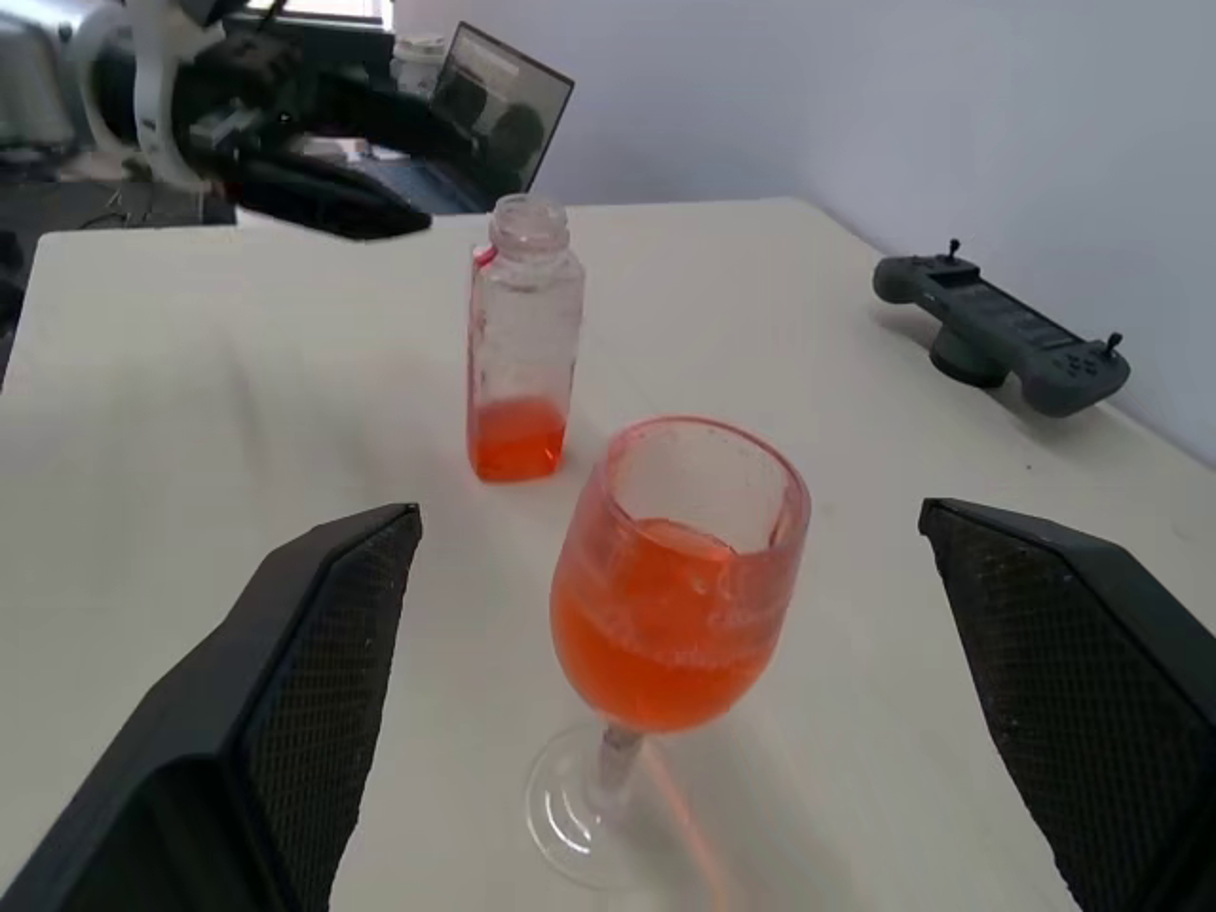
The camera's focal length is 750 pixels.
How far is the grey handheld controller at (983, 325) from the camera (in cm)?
60.5
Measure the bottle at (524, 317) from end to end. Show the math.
Actual span ~ 16.0 cm
Opposite edges: (514, 479), (533, 197)
Span in the image = sqrt((533 - 514)**2 + (479 - 197)**2) = 283 px
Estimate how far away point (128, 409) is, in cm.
45.0
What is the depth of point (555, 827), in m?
0.289
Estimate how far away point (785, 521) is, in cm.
22.1
